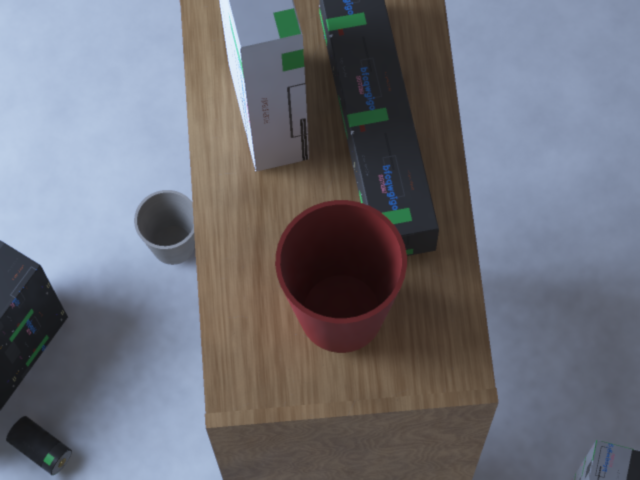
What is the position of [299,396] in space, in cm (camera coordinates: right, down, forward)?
(-1.3, 10.0, 99.9)

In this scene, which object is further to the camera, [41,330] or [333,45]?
[41,330]

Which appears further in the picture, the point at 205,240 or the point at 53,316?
the point at 53,316

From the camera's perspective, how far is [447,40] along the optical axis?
1.089 meters

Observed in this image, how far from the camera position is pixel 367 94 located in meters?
1.031

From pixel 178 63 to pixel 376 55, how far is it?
2.585 ft

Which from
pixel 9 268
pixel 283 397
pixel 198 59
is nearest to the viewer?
pixel 283 397

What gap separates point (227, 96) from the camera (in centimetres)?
107.6

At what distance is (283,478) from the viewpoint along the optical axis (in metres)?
1.144

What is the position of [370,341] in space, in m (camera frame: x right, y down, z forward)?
(0.032, 0.065, 1.009)

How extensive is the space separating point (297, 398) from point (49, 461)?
2.198ft

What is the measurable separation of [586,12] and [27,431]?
78.9 centimetres

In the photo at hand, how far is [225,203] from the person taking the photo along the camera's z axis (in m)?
1.047

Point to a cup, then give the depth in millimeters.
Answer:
(341,272), 1020 millimeters

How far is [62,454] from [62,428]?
0.048 metres

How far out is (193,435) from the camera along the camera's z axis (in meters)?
1.642

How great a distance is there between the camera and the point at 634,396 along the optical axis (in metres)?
1.650

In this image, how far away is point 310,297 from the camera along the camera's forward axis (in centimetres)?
101.8
